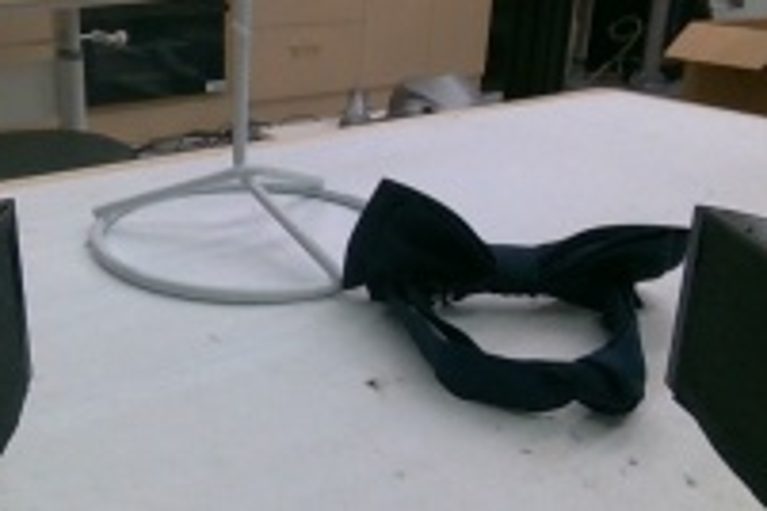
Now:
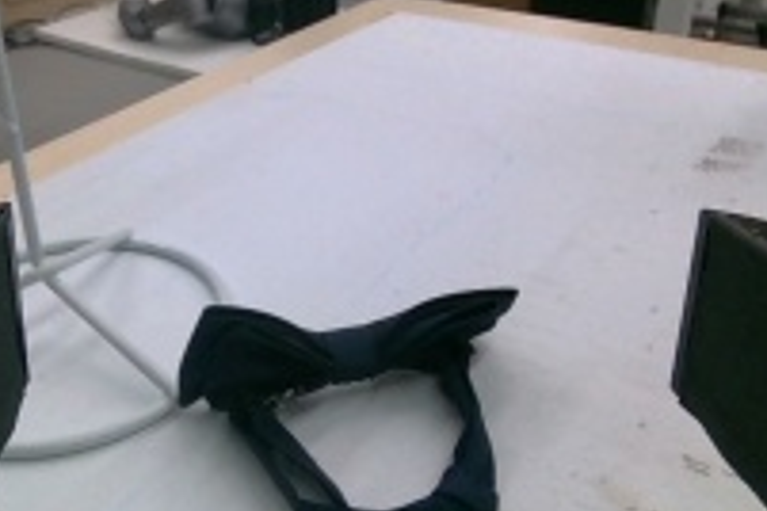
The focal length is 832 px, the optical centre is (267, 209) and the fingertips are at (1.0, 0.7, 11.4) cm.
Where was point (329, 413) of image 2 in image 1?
[484, 320]
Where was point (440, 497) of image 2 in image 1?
[580, 363]
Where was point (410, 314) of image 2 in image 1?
[572, 241]
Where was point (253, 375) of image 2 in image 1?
[415, 258]
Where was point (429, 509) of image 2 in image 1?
[568, 369]
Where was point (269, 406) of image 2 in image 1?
[427, 303]
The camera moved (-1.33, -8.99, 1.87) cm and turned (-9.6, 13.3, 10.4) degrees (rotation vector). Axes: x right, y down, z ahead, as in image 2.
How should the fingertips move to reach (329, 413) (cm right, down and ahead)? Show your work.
In image 1: (484, 320)
Lens distortion: small
With the camera's turn undone = (484, 320) rotated by (9.6, -13.3, -10.4) degrees = (289, 157)
Shift in y = 157 - 413 = -256 px
Pixels from centre = 157 - 209 = -52 px
Depth = (focal length × move down - pixels from centre × move ahead) / shift = (832 × (-8.99) - (-52) × 1.87) / (-256) = (-7479.68 - (-97.24)) / (-256) = -7382.44 / (-256) = 28.8 cm
Right of the camera = (x - centre x) × depth / focal length = (329 - 267) × 28.8 / 832 = 2.1 cm
Down from the camera = (y - centre y) × depth / focal length = (413 - 209) × 28.8 / 832 = 7.1 cm
Offset = (right, down, depth) - fingertips = (2.1, 7.1, 28.8) - (1.0, 0.7, 11.4) = (1.1, 6.4, 17.4) cm
Would the fingertips close on that exact spot? no
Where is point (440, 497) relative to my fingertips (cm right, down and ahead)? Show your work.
In image 1: (580, 363)
Lens distortion: small
With the camera's turn undone = (580, 363) rotated by (9.6, -13.3, -10.4) degrees = (381, 179)
Shift in y = 179 - 497 = -318 px
Pixels from centre = 179 - 209 = -30 px
Depth = (focal length × move down - pixels from centre × move ahead) / shift = (832 × (-8.99) - (-30) × 1.87) / (-318) = (-7479.68 - (-56.1)) / (-318) = -7423.58 / (-318) = 23.3 cm
Right of the camera = (x - centre x) × depth / focal length = (440 - 267) × 23.3 / 832 = 4.8 cm
Down from the camera = (y - centre y) × depth / focal length = (497 - 209) × 23.3 / 832 = 8.1 cm
Offset = (right, down, depth) - fingertips = (4.8, 8.1, 23.3) - (1.0, 0.7, 11.4) = (3.8, 7.4, 11.9) cm
Would the fingertips close on that exact spot? no
